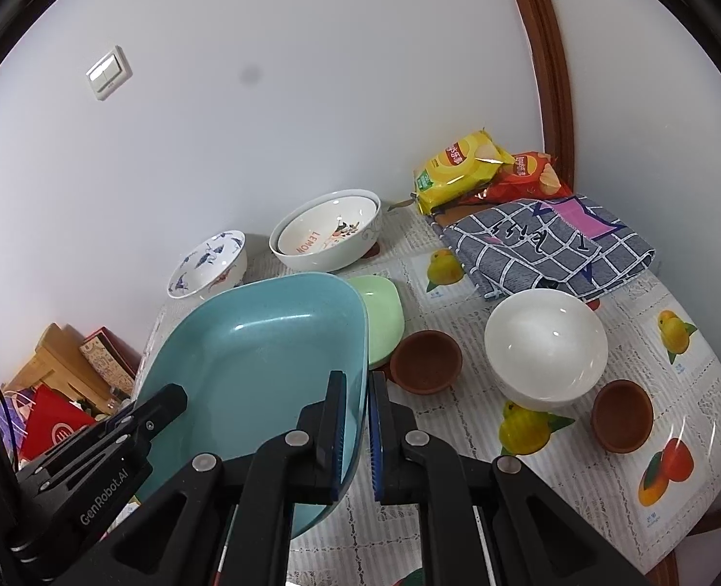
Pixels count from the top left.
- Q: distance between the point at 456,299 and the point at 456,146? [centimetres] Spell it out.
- Twenty-eight centimetres
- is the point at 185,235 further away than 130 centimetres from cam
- No
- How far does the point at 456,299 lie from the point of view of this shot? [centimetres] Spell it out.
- Thirty-six centimetres
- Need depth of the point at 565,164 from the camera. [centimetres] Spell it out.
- Fifty-two centimetres
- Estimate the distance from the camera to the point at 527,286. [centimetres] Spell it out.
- Twenty-seven centimetres
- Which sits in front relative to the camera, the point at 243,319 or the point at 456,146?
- The point at 243,319
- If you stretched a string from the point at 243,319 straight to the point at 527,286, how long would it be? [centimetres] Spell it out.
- Twenty-six centimetres
